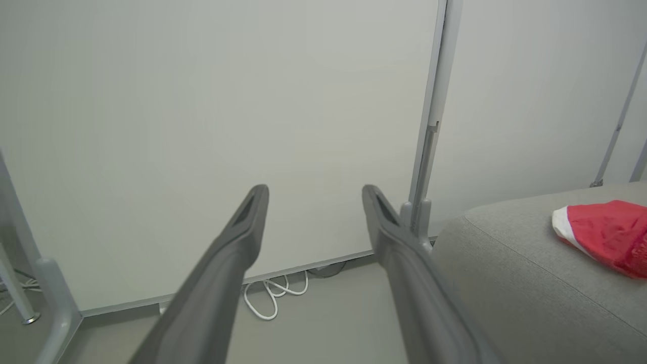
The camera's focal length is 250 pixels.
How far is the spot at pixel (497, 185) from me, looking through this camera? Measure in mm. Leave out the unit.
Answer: 935
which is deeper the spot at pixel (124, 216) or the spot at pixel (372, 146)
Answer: spot at pixel (372, 146)
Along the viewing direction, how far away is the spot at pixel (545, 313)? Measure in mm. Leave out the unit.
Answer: 356
